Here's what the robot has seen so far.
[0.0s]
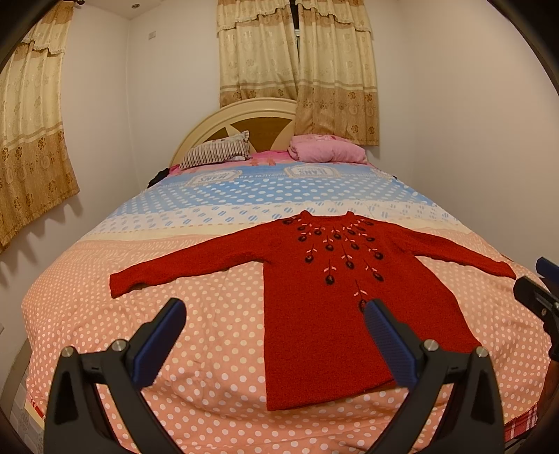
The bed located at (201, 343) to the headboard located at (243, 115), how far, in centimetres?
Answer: 191.6 centimetres
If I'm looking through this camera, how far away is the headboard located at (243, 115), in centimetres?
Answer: 170.1 centimetres
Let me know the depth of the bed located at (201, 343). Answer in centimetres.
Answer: 28.3 centimetres
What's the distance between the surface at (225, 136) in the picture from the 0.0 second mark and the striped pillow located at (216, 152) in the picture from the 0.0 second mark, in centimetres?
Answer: 30.3 centimetres
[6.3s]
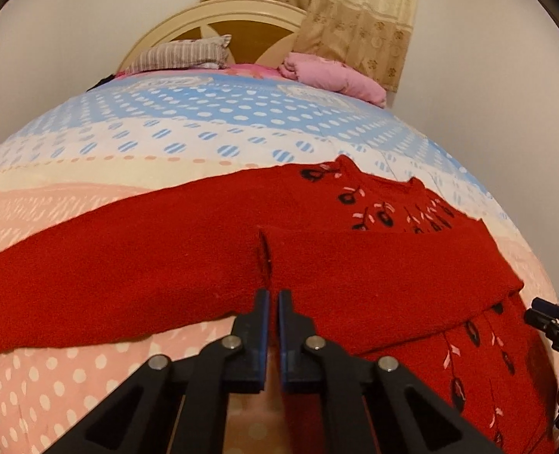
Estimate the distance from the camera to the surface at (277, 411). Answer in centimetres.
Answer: 9.7 centimetres
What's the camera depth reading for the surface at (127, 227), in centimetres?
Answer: 16.2 centimetres
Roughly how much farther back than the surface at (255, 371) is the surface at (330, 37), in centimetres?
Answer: 109.9 centimetres
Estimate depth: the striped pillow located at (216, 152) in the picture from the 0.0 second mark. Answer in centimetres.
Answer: 161.2 centimetres
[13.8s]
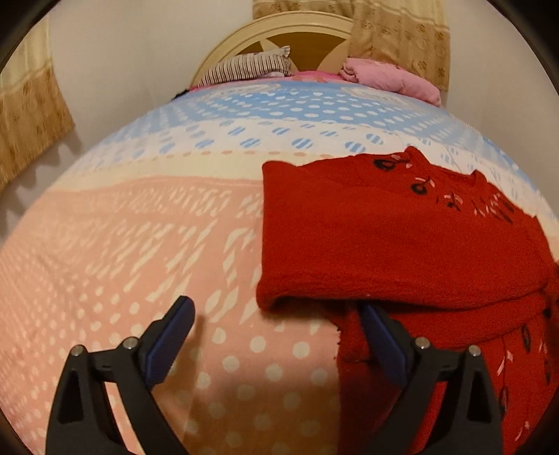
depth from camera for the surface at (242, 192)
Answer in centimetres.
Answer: 20.2 centimetres
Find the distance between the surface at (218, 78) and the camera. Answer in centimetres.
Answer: 105.5 centimetres
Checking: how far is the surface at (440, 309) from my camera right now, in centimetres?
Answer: 9.3 centimetres
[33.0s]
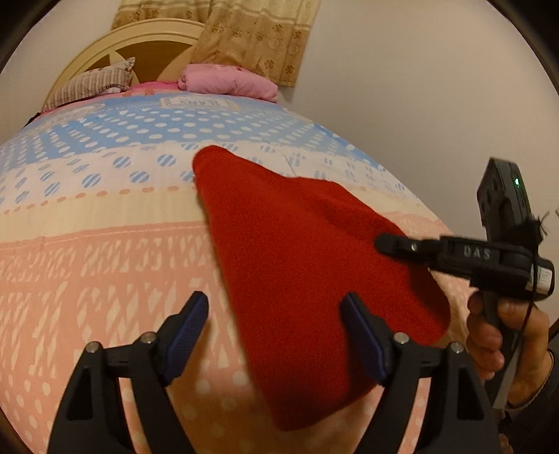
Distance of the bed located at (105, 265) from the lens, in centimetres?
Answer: 13.8 centimetres
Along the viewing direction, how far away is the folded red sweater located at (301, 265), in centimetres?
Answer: 14.1 centimetres
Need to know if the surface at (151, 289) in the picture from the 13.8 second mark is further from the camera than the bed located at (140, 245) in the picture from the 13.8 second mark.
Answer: no
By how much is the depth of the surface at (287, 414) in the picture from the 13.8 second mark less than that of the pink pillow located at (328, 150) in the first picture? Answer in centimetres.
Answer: 131.9 centimetres
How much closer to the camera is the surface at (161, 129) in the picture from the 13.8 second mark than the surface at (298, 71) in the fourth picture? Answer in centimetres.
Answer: 92.4 centimetres
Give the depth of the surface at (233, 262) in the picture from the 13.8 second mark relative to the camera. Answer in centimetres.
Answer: 14.8 centimetres
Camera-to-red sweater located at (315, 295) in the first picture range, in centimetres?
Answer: 35.0 centimetres
